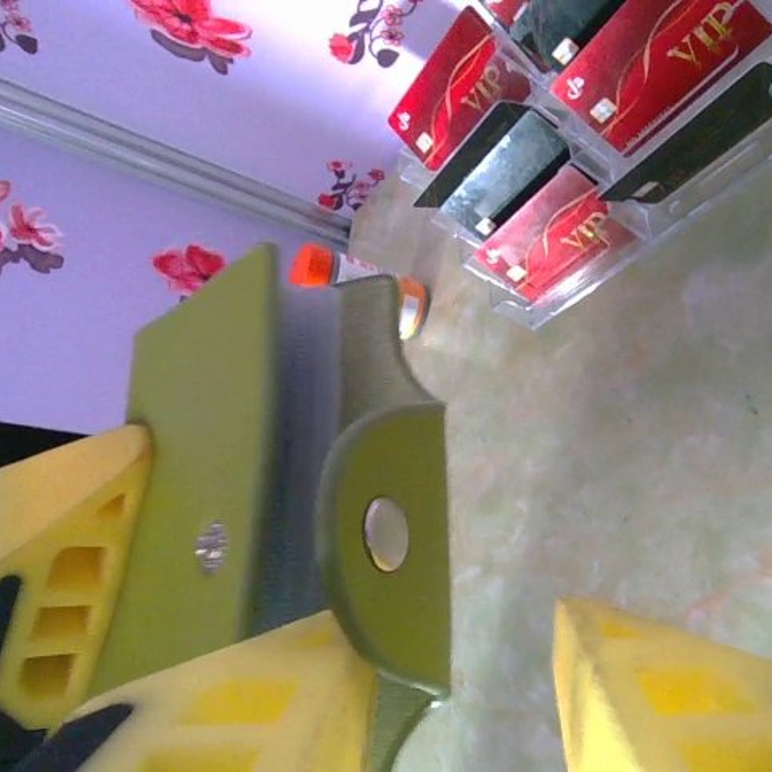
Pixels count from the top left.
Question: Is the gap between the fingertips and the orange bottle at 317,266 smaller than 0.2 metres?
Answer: no

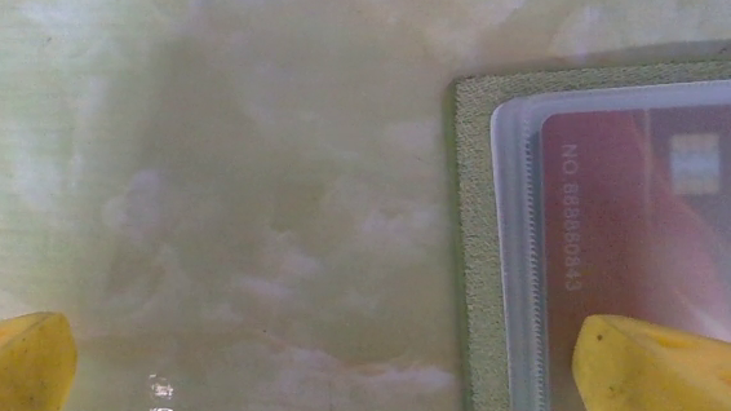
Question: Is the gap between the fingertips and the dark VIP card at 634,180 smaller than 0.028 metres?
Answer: no

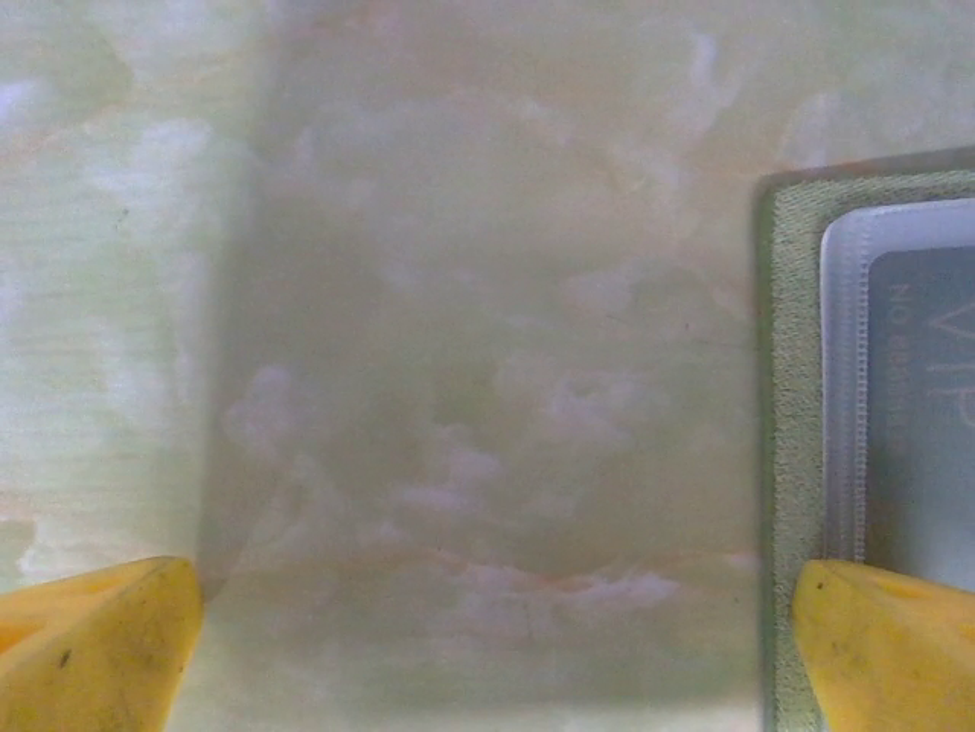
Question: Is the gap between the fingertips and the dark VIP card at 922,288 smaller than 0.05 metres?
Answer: no

